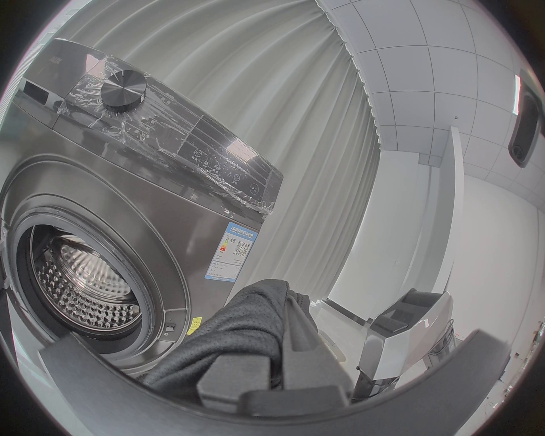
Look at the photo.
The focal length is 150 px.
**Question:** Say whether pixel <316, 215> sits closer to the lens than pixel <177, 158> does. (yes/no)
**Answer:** No.

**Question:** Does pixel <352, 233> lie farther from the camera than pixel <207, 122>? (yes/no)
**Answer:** Yes.

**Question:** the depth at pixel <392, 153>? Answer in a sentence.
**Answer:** The camera is separated from pixel <392, 153> by 2.169 metres.

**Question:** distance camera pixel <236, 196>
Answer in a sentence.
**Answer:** Pixel <236, 196> sits 0.223 metres from the camera.

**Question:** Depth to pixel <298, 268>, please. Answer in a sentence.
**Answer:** Pixel <298, 268> lies at roughly 1.238 metres from the camera.

